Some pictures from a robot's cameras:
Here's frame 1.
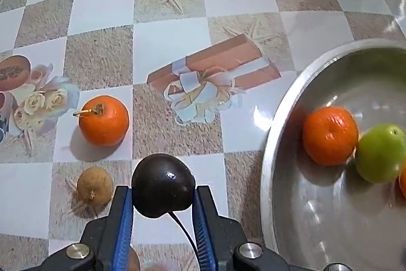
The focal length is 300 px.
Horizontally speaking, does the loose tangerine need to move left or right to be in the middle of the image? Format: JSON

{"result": "right"}

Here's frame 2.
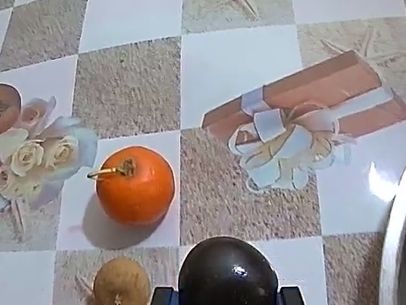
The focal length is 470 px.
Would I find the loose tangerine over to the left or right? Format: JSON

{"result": "left"}

